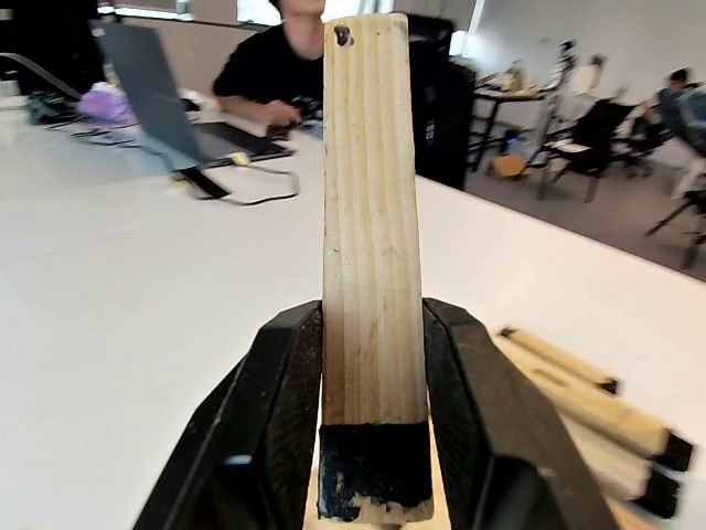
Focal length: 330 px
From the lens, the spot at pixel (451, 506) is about 65 mm away.
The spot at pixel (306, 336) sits 79 mm from the camera.
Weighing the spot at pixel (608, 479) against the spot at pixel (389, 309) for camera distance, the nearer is the spot at pixel (389, 309).
